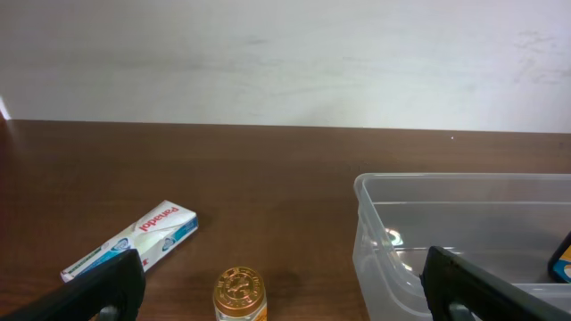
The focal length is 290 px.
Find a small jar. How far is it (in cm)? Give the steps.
Location: (241, 304)
Opposite edges: (213, 293), (265, 293)
Span in the image = 265 - 213 = 52 px
Physical span: about 4.0 cm
Distance from the camera = focal length * physical span / span in the image = 290 * 4.0 / 52 = 22.3 cm
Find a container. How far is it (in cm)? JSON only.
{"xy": [494, 217], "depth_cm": 31.4}
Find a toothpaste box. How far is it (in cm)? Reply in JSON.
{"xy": [165, 226], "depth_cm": 31.2}
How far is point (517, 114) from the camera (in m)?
0.651
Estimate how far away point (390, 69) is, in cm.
59.7
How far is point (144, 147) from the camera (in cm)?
53.1
